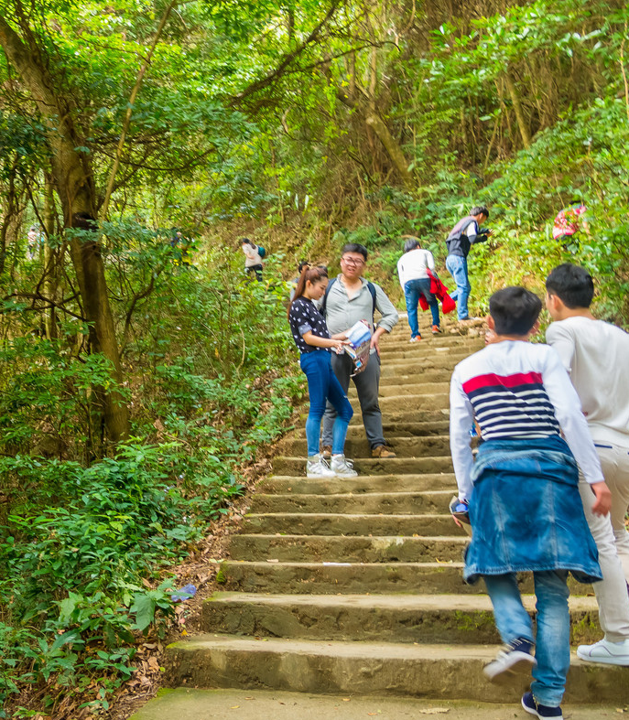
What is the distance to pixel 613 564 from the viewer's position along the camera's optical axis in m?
3.24

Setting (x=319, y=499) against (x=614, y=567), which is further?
(x=319, y=499)

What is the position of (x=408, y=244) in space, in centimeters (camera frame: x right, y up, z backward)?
(119, 146, -907)

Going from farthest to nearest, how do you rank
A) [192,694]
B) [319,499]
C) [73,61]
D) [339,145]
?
[339,145]
[73,61]
[319,499]
[192,694]

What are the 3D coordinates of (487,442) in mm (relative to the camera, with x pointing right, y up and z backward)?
(709, -333, -3008)

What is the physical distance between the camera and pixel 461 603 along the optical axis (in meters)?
4.06

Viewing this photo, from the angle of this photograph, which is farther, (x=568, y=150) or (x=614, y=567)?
(x=568, y=150)

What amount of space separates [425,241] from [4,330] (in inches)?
374

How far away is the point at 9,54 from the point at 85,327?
9.81 feet

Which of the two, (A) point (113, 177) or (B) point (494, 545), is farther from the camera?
(A) point (113, 177)

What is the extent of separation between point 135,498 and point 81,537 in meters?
0.88

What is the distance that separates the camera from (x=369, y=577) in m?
4.51

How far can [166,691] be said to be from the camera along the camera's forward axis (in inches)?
155

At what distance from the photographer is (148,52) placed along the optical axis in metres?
8.01

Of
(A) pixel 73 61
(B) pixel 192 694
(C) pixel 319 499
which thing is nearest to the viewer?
(B) pixel 192 694

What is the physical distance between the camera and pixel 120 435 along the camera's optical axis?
8.30 meters

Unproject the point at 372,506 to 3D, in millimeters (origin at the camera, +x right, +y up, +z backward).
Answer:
(416, -1036, -5317)

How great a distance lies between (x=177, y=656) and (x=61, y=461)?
426 cm

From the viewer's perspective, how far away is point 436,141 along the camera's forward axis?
648 inches

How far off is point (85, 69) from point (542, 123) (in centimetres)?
936

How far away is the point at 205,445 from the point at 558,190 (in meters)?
7.03

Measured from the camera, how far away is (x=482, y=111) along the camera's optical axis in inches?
627

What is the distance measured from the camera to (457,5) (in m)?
14.9
